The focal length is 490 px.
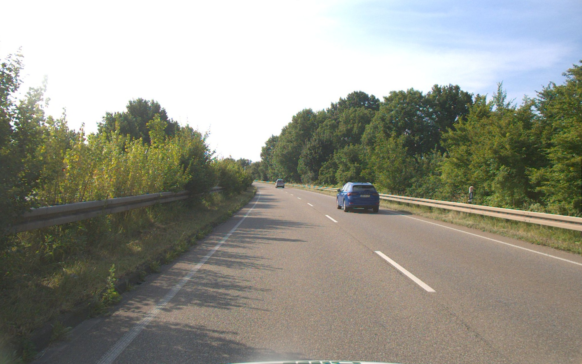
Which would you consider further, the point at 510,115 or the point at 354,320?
the point at 510,115

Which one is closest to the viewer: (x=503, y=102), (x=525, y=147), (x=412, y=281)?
(x=412, y=281)

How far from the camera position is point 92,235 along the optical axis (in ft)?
29.2

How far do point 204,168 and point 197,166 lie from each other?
1065 millimetres

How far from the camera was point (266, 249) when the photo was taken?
35.5 ft

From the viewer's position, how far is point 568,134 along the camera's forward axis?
54.0 ft

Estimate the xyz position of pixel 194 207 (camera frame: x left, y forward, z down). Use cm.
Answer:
(389, 1876, 104)

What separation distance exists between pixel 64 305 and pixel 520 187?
59.5 ft

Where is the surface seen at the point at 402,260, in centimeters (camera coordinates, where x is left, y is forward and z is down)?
(-209, 961, 152)

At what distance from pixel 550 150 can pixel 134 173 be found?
13.9 metres

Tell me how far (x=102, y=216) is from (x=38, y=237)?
67.6 inches

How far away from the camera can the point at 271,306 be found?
600 cm

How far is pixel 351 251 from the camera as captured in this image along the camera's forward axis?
35.2 feet

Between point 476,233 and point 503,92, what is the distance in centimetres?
1119

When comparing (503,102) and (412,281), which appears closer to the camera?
(412,281)

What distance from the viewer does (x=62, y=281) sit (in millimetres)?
6239

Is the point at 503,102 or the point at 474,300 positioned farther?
the point at 503,102

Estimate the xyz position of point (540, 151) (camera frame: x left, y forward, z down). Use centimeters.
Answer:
(-964, 1926, -103)

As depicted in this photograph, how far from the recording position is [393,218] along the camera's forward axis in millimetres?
19977

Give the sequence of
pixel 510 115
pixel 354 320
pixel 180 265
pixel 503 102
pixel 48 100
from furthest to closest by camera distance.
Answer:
pixel 503 102, pixel 510 115, pixel 180 265, pixel 48 100, pixel 354 320

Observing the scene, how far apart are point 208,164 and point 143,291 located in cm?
1369

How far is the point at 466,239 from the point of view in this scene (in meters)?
13.0

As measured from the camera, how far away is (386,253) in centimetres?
1048
